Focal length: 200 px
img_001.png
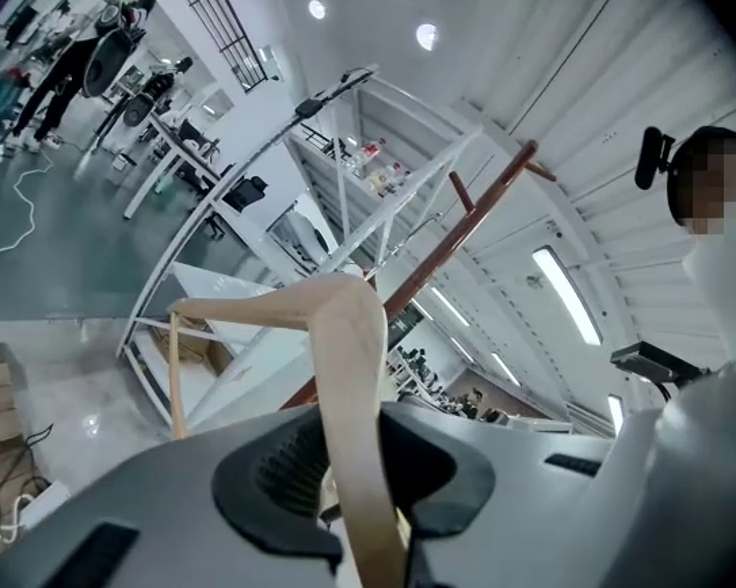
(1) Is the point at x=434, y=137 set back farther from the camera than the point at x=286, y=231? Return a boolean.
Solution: false
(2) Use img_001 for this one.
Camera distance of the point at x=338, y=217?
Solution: 134 centimeters
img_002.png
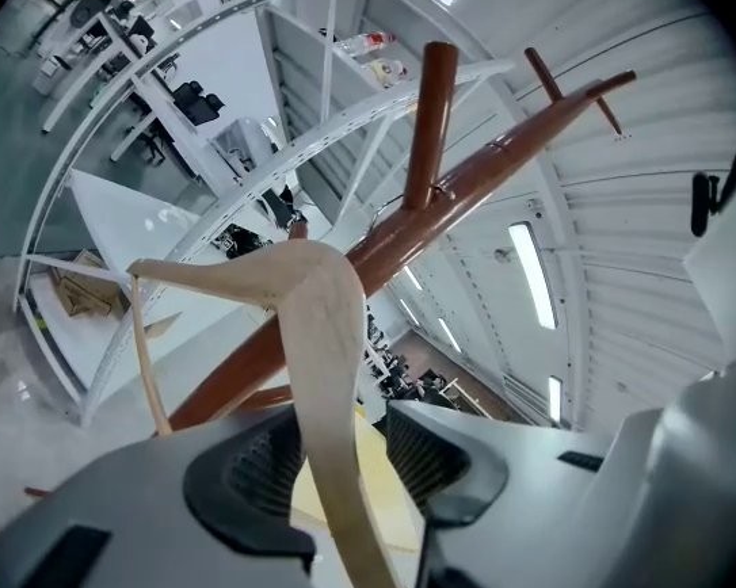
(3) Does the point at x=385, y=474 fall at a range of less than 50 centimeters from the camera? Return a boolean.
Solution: false
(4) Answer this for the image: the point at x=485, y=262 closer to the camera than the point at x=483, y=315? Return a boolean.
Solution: true
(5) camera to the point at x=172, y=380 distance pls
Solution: 73 centimeters
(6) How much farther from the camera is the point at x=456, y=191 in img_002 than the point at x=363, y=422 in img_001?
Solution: 4 centimeters
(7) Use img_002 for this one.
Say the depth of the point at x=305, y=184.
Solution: 163 centimeters
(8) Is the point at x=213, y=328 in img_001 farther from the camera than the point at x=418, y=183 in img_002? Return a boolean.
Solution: true
